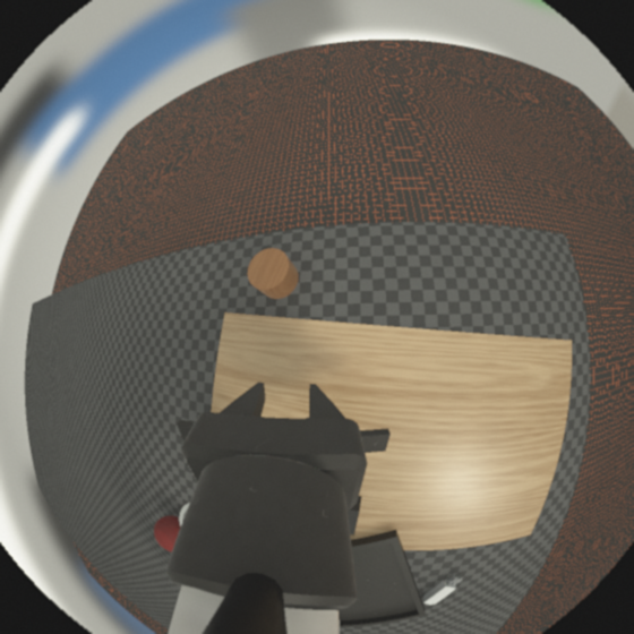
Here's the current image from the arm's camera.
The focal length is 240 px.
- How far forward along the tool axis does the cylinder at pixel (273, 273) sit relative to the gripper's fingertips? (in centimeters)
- 7.6 cm
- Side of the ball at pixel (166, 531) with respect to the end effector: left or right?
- left
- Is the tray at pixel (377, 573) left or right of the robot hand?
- right
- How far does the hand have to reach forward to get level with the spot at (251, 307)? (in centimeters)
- 9.9 cm
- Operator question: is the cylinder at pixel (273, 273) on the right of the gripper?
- no
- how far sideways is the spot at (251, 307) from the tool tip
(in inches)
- left 1.8 in
